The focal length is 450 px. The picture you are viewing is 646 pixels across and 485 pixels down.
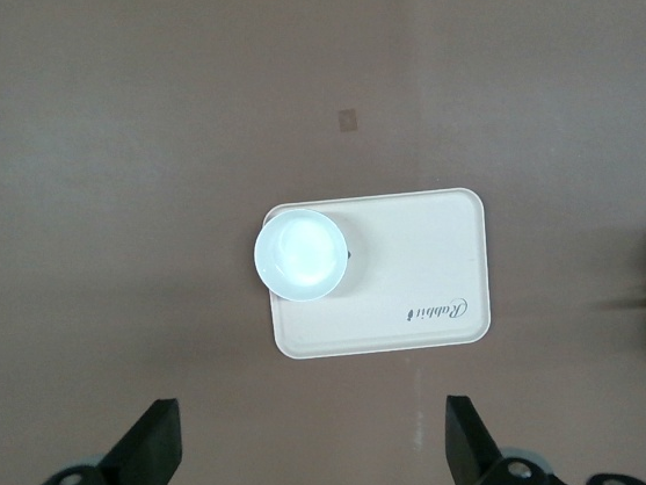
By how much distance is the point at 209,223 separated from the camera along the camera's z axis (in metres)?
0.633

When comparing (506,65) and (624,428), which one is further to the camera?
(624,428)

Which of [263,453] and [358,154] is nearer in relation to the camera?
[358,154]

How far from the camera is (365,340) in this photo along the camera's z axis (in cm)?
64.0

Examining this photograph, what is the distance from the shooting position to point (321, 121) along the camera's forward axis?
611 millimetres

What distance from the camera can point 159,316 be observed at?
65.0 centimetres

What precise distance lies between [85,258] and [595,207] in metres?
0.721

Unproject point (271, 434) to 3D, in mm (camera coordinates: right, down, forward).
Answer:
(-74, 280, 662)

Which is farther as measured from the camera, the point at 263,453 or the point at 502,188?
the point at 263,453

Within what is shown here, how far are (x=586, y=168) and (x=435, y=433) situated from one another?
0.434 metres

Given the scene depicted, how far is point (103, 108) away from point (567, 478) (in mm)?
852

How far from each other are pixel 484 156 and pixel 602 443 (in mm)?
459

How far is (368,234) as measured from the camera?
0.624m

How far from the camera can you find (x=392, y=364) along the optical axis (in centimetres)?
64.4

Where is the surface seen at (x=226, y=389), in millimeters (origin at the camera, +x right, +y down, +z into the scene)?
(-138, 212, 657)

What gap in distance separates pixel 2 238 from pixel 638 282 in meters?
0.902

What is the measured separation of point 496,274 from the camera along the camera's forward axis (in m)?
0.625

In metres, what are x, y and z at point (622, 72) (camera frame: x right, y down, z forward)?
(0.410, -0.233, 0.588)

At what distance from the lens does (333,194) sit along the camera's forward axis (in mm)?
622

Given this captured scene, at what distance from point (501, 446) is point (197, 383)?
1.488 feet

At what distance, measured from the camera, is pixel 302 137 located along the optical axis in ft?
2.018
